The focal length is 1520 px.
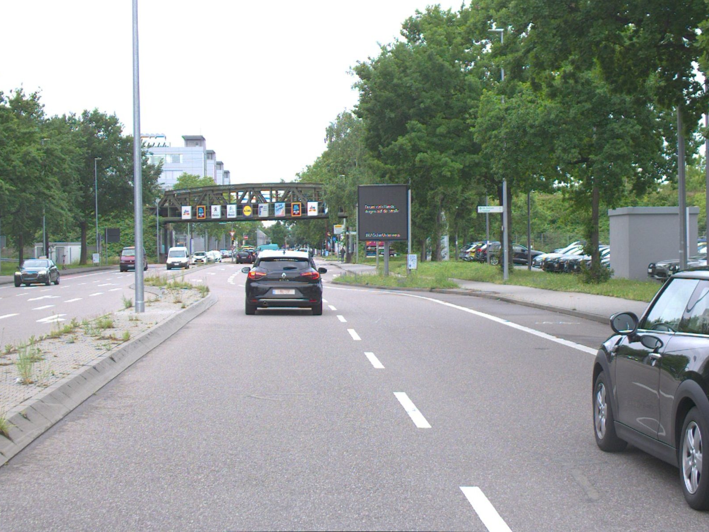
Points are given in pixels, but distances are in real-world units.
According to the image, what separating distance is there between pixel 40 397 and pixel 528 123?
119 feet

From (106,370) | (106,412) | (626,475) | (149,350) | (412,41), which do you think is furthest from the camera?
(412,41)

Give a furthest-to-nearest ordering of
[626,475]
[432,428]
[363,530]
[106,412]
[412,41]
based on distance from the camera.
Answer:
[412,41] > [106,412] > [432,428] > [626,475] > [363,530]

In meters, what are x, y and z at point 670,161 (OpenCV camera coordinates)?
(9.81, -3.22, 47.17)

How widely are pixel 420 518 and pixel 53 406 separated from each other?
16.8 feet

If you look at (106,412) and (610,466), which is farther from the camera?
(106,412)

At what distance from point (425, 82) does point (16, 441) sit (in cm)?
5596

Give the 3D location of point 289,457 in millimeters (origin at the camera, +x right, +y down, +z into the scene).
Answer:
(-469, 1372, 10955)

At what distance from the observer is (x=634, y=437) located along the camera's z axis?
10.6 m

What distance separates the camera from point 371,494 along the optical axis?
940 centimetres

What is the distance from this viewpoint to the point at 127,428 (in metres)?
12.6

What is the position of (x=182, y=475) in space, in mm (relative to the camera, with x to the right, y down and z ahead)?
(-1142, 1382, 10060)

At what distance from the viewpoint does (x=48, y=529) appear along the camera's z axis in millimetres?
8124

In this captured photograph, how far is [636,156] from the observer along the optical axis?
46775 mm

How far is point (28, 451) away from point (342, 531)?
340cm

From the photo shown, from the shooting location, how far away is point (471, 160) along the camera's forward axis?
6540 cm

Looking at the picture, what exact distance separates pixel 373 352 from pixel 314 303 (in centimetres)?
1064

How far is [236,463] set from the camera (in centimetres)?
1062

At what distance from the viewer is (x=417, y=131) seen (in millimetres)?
68012

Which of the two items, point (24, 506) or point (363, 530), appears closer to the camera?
point (363, 530)

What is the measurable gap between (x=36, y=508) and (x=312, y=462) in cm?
251

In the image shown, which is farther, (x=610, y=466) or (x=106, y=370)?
(x=106, y=370)

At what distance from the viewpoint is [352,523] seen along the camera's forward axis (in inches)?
331
